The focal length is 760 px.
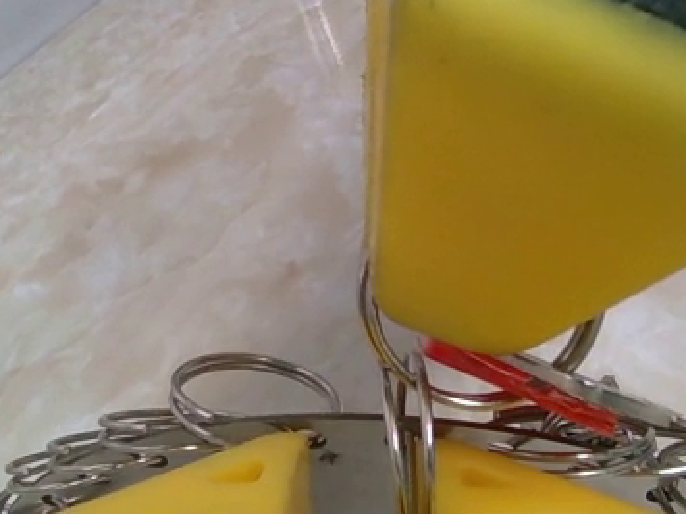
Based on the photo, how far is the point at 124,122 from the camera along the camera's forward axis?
0.46 meters

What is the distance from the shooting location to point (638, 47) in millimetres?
46

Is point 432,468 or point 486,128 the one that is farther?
point 432,468

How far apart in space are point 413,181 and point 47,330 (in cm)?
32.6

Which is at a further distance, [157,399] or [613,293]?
[157,399]

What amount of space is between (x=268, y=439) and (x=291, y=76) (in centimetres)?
37.3

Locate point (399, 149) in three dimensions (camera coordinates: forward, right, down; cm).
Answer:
(5.6, 0.4, -0.8)

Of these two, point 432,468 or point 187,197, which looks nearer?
point 432,468

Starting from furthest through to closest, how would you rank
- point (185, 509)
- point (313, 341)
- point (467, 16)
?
1. point (313, 341)
2. point (185, 509)
3. point (467, 16)

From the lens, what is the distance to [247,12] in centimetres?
51.5

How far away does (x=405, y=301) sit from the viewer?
7.0cm

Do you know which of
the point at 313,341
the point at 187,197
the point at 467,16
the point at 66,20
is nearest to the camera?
the point at 467,16

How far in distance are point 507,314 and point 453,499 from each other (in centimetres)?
2.1

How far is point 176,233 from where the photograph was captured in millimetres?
369

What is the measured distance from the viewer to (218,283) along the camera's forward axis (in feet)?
1.10

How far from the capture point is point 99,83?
502mm

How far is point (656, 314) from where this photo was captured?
0.26 metres

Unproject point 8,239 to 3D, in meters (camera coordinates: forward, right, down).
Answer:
(0.409, -0.180, -0.010)

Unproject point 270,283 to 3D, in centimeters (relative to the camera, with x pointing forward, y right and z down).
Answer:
(32.7, -3.1, 1.1)

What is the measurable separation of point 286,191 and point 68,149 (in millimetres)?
168

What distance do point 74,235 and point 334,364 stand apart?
178 mm

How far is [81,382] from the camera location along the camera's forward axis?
0.32 m

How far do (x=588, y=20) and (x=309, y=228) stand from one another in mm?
301
